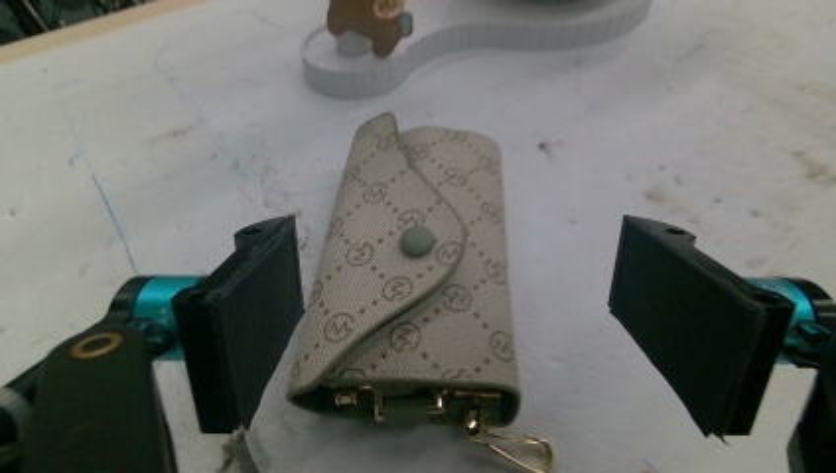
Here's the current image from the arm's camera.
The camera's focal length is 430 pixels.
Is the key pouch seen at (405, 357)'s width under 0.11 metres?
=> Yes
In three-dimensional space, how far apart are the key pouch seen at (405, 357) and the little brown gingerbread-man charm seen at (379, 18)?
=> 16.3 centimetres
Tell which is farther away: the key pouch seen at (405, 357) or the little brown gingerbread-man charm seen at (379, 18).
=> The little brown gingerbread-man charm
